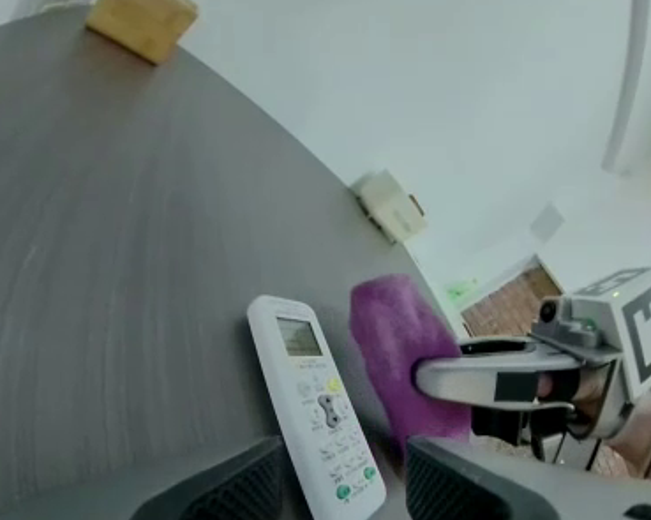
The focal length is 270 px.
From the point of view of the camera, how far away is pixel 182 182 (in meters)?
0.192

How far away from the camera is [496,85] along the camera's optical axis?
69.3cm

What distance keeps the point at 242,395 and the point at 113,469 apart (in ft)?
0.220

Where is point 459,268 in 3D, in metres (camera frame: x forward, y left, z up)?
(1.546, -0.828, -0.034)

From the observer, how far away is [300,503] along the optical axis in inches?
3.94

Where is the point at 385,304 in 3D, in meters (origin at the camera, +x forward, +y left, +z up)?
(0.173, -0.040, -0.029)

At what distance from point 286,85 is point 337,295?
0.547 meters

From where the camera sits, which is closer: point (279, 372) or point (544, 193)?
point (279, 372)

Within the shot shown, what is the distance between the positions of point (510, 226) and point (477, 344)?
1.533 metres

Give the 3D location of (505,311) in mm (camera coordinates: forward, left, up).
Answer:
(1603, -1251, -316)

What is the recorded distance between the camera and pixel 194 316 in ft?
0.418

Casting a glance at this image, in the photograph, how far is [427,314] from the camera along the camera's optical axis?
0.564ft

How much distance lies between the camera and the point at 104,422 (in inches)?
2.59

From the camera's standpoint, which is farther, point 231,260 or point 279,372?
point 231,260

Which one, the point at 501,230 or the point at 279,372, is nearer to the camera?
the point at 279,372

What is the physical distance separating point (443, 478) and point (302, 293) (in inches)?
7.24

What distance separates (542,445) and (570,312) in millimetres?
101

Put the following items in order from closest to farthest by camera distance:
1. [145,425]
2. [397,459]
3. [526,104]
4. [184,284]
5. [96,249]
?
[145,425] → [96,249] → [184,284] → [397,459] → [526,104]

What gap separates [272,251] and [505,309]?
6.291ft

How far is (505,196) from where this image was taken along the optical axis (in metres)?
1.142

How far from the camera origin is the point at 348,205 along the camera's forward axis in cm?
66.6

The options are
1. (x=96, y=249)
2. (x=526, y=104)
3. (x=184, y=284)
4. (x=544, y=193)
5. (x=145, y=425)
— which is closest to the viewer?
(x=145, y=425)

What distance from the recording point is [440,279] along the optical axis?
1.577 metres
